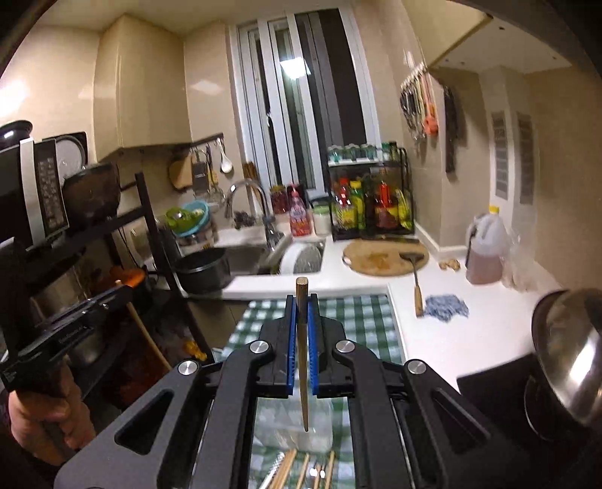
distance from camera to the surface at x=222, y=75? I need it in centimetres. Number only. 102.4
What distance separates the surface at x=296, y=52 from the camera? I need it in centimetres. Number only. 99.1
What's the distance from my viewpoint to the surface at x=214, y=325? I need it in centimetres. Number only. 92.6
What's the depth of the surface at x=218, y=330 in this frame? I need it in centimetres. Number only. 93.6
